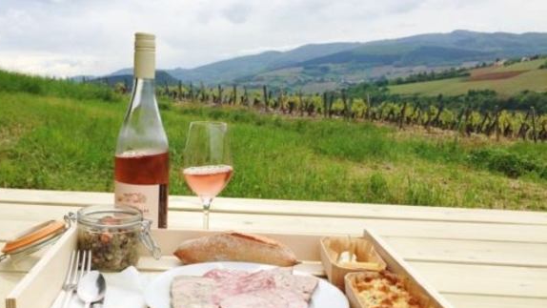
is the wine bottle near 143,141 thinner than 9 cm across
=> yes
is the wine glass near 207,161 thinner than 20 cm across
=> yes
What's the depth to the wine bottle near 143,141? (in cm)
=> 140.2
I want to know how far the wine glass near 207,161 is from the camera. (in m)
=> 1.322
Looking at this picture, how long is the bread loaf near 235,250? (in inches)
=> 6.0
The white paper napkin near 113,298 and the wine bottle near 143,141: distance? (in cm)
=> 33.7
